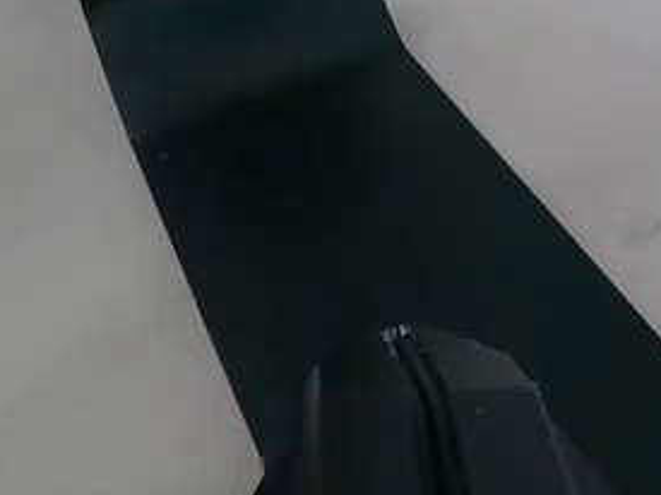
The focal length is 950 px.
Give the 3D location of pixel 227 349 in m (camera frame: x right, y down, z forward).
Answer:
(-0.014, 0.014, 0.128)

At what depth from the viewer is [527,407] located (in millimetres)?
74

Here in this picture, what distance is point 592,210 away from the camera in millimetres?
151

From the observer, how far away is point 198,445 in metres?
0.125

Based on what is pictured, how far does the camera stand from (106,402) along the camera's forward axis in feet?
0.432

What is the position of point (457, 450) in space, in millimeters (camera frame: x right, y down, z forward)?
(9, 15, 68)

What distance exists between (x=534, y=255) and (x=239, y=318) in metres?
0.042

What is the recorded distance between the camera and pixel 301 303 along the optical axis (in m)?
0.129

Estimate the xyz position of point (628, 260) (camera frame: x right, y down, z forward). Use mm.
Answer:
(44, 2, 143)

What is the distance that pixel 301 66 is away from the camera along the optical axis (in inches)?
6.29

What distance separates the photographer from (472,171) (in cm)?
14.6

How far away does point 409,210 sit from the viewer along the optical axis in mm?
141

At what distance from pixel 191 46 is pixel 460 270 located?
5.9 centimetres

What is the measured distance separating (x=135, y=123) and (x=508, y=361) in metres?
0.089

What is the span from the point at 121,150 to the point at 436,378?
10.9 cm

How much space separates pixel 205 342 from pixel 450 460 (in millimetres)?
74

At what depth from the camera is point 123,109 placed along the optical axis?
15.4 centimetres

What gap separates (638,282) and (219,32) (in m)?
0.077
